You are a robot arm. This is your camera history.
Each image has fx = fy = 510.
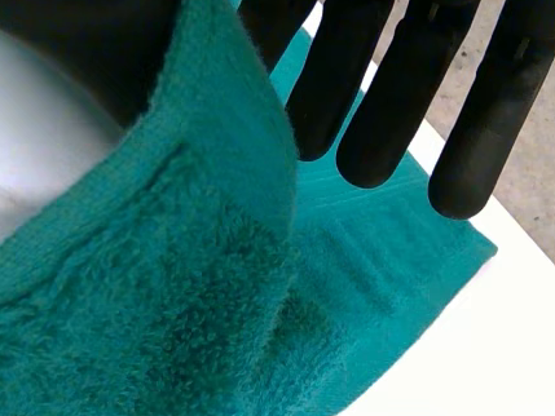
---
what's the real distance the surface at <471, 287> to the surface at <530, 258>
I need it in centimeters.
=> 20.1
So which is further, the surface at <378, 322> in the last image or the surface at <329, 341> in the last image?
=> surface at <378, 322> in the last image
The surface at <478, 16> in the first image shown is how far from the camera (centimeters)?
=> 52.4
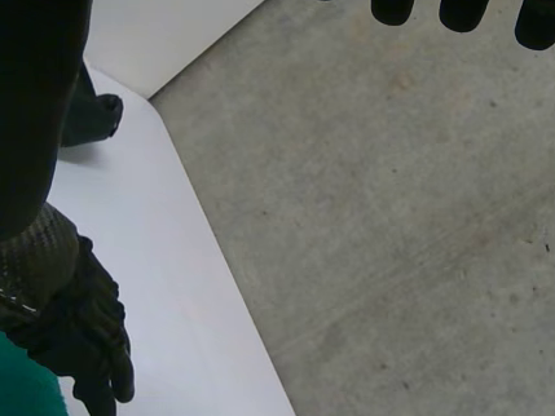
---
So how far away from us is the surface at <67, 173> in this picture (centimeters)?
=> 57.9
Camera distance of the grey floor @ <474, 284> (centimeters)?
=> 65.3
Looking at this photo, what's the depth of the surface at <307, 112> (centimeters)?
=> 79.7
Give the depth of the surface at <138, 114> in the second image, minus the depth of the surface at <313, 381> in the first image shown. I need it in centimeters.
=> 64.8
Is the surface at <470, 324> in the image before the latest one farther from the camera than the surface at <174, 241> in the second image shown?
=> Nope
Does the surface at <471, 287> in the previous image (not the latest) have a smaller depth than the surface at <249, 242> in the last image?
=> Yep
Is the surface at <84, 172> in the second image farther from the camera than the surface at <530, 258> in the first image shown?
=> Yep
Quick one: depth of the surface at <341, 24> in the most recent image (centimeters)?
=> 79.0
